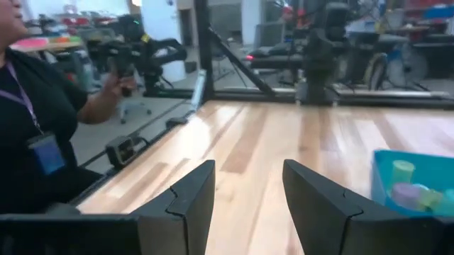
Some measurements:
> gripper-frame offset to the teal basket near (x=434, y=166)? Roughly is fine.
Right by 27 cm / down by 10 cm / forward by 18 cm
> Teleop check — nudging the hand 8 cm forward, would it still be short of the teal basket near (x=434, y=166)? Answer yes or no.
Yes
